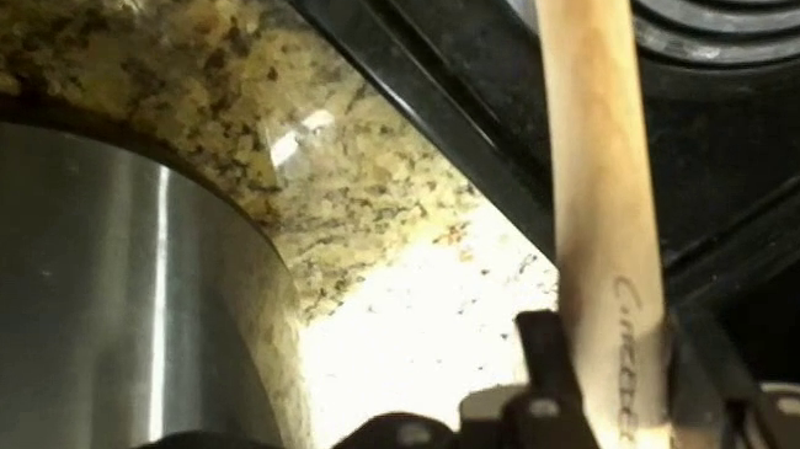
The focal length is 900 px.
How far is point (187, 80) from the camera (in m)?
0.341
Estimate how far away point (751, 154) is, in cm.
36.9
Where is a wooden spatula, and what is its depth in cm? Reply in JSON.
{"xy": [603, 175], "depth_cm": 15.6}
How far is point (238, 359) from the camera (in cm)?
28.8
